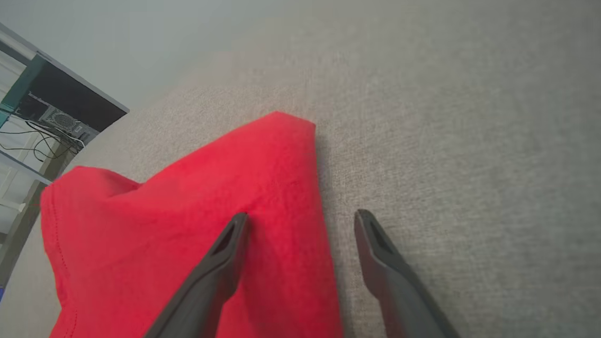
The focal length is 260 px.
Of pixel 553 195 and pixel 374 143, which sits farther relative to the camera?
pixel 374 143

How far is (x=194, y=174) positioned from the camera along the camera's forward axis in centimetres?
13.5

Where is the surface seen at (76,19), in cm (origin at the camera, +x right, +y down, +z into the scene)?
(-50.9, -33.9, 60.5)

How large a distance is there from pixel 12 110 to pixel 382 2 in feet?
4.711

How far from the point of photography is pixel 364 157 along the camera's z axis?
13.5cm

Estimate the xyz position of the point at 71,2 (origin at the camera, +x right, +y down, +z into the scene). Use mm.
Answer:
(-494, -359, 574)

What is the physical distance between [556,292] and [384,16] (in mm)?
182

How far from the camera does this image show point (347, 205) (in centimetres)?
12.3

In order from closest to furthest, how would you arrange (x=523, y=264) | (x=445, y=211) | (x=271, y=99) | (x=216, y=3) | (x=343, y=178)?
1. (x=523, y=264)
2. (x=445, y=211)
3. (x=343, y=178)
4. (x=271, y=99)
5. (x=216, y=3)

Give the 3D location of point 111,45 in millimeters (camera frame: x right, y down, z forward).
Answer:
(-463, -301, 657)

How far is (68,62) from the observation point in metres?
0.700

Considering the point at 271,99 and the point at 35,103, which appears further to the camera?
the point at 35,103

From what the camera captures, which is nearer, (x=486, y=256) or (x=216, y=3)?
(x=486, y=256)

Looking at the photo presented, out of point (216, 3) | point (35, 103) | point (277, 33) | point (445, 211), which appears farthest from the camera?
point (35, 103)

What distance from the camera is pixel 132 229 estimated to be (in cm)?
13.5

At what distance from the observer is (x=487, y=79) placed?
0.122 meters

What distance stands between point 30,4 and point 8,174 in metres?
1.686

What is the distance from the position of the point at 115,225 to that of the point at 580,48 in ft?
0.771

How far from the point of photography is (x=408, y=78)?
147mm

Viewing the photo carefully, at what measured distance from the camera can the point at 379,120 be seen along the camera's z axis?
0.468 ft

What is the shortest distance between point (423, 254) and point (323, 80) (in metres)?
0.131

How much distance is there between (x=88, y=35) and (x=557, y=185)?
2.860 ft

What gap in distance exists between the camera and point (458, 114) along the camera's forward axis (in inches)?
4.74
